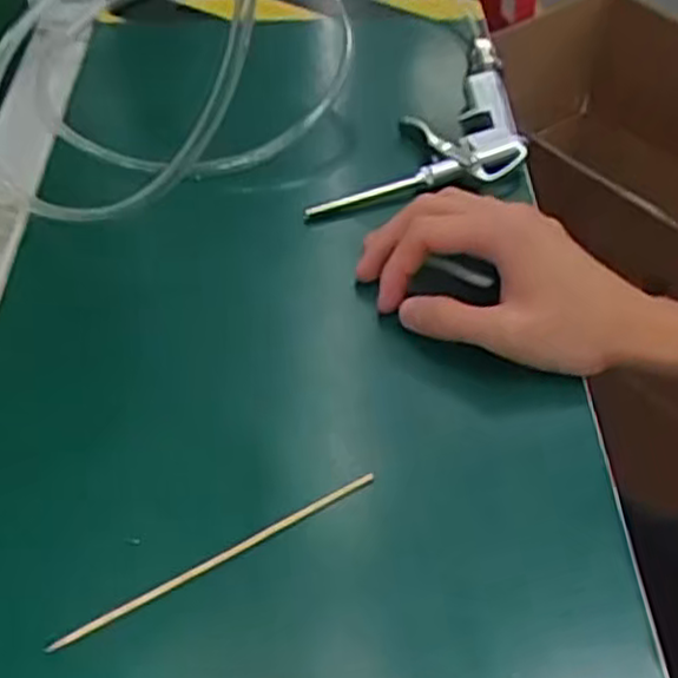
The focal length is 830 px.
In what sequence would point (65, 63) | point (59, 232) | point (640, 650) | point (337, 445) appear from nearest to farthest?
point (59, 232) → point (65, 63) → point (337, 445) → point (640, 650)

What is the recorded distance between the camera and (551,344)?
405 mm

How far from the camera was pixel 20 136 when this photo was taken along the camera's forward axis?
0.617 meters

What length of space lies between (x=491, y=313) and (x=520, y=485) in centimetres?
43.1

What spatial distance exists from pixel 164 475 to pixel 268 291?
184mm

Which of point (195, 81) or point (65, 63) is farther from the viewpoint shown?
point (195, 81)

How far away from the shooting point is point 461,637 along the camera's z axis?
2.682 ft

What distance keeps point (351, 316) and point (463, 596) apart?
13.51 inches

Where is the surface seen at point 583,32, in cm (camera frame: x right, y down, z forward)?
(37.5, -46.7, 129.6)

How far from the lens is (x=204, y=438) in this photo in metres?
0.678

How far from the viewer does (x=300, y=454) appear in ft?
2.356

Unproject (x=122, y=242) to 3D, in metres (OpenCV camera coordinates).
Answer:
(-0.134, -0.059, 0.536)

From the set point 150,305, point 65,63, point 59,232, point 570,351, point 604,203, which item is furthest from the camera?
point 604,203

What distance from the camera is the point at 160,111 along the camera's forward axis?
848 millimetres

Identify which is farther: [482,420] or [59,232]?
[482,420]

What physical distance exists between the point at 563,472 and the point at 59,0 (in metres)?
0.598

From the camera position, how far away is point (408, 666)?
0.814 meters

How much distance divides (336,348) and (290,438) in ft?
0.307

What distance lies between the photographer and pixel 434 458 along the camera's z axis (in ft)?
2.531

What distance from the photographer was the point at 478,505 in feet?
2.632

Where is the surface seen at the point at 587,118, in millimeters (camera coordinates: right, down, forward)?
(435, -383, 1462)

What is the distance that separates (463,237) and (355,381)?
291 mm

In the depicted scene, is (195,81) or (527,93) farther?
(527,93)
